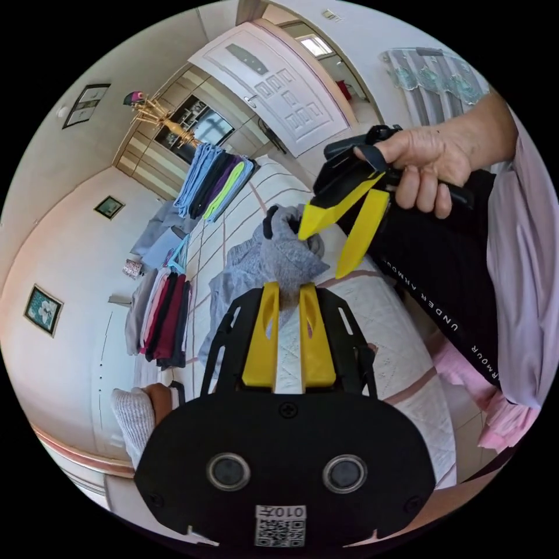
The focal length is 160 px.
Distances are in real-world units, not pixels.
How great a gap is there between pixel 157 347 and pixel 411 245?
2.528 feet

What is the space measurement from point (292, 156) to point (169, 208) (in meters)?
2.753

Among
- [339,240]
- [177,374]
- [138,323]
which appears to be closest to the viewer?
[339,240]

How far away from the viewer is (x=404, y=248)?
247mm

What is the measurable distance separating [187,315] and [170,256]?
0.791 meters

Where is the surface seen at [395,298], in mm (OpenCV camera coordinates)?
(208, 24, 255)

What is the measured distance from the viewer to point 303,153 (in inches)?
76.34

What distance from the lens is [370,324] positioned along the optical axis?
0.219m

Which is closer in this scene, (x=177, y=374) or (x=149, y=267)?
(x=177, y=374)

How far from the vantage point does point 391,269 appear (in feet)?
0.934

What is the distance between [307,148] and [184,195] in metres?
2.122

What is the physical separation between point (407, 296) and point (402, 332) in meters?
0.106

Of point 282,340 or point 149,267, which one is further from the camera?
point 149,267

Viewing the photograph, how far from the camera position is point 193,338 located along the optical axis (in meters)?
0.514

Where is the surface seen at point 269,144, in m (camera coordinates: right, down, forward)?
(-0.260, -3.150, 2.848)

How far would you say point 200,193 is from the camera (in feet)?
2.359

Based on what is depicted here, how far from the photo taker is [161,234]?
2353 millimetres

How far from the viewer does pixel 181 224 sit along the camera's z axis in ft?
8.316

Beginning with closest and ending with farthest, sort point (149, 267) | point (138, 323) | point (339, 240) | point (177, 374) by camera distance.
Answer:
point (339, 240) → point (138, 323) → point (177, 374) → point (149, 267)

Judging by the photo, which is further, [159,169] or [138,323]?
[159,169]

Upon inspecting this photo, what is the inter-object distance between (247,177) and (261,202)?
339 millimetres

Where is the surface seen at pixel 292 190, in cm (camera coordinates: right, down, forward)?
(4.0, -32.9, 50.8)

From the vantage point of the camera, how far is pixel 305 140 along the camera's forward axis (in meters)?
1.776
